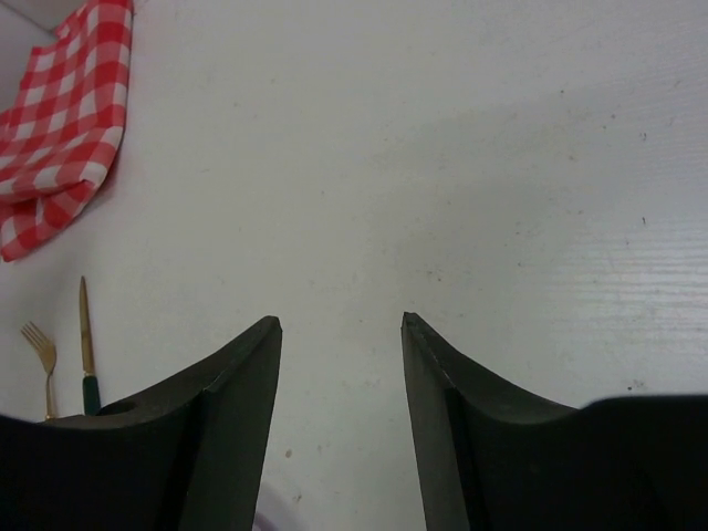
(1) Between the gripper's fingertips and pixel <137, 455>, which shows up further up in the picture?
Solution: The gripper's fingertips.
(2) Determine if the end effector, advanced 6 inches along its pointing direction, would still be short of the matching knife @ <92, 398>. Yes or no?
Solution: No.
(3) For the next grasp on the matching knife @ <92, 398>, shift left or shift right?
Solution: Left.
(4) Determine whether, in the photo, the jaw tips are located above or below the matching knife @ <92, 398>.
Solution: Above.
